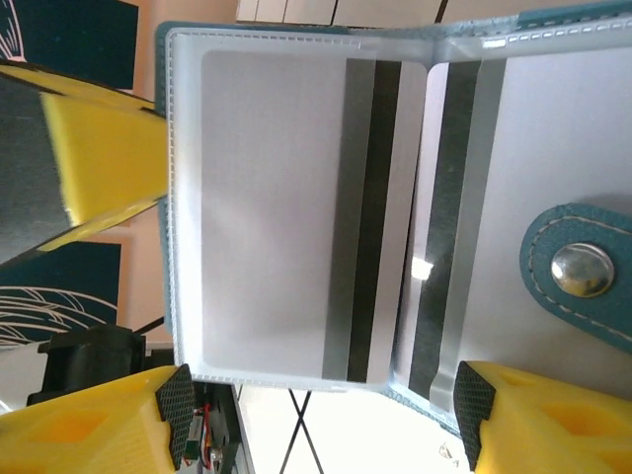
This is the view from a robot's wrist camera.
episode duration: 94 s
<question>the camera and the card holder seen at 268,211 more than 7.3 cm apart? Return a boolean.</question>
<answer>true</answer>
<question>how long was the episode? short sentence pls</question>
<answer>The episode lasted 94 s.</answer>
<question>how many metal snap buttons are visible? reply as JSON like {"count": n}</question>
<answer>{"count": 1}</answer>
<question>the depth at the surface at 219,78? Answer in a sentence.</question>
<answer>The distance between the lens and the surface at 219,78 is 9.7 cm.</answer>
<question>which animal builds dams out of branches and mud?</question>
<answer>The beaver</answer>
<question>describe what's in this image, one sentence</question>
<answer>A wrist camera view of an open teal holder with clear sleeves containing pale cards with dark stripes, with yellow gripper fingers at the bottom edge.</answer>
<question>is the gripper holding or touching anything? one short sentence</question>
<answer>The gripper doesn't appear to be holding anything, though its fingers are close to the lower edge of the open holder.</answer>
